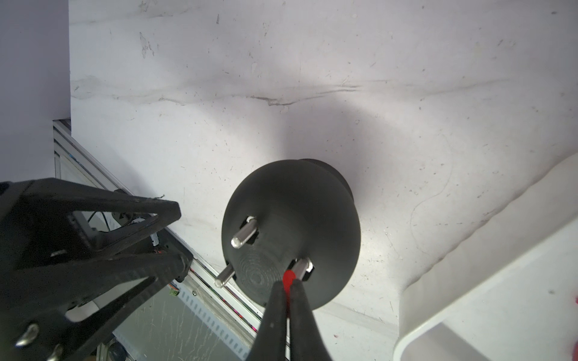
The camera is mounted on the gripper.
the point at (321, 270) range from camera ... 13.0 cm
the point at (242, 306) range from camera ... 33.7 cm
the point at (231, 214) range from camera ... 15.3 cm
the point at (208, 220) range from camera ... 31.3 cm
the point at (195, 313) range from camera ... 39.4 cm
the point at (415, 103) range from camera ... 17.4 cm
